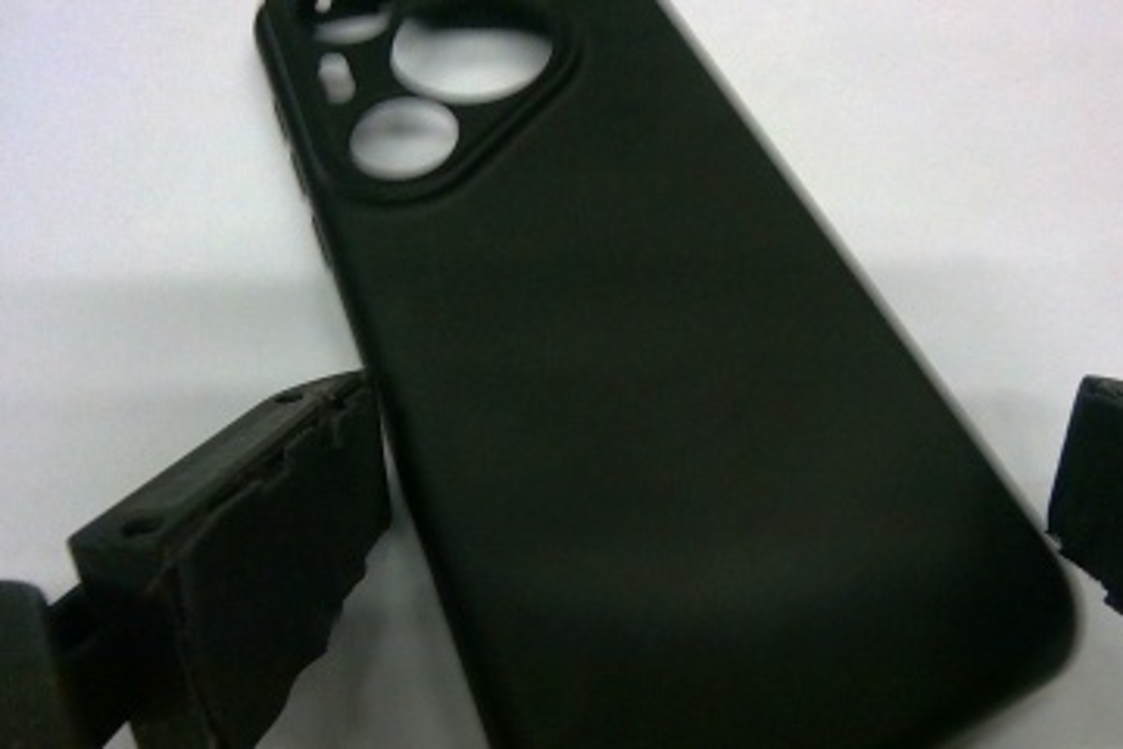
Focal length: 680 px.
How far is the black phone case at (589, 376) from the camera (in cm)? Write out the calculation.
True size ~ 7.3 cm
Edges: (395, 443), (861, 284)
Size in pixels = sqrt((861 - 395)**2 + (443 - 284)**2) = 492 px
Distance = focal length * true size / size in pixels = 680 * 7.3 / 492 = 10.1 cm
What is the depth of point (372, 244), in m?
0.105
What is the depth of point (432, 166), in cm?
11.3
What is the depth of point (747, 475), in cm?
9.3
